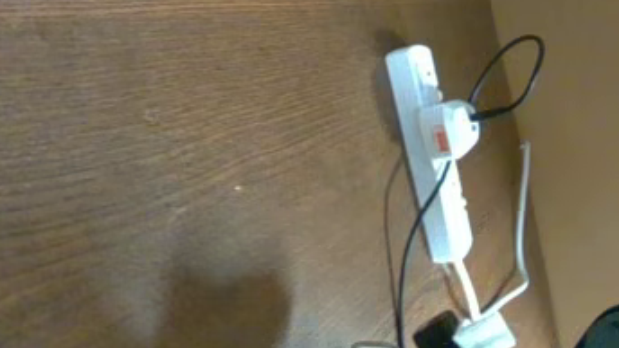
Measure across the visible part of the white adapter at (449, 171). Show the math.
Actual size ~ 20.6 cm
Endpoints: (421, 45), (467, 253)
Apparent size = sqrt((467 - 421)**2 + (253 - 45)**2) = 213 px
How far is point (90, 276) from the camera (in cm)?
25.4
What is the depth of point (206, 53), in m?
0.33
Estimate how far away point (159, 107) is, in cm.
29.9
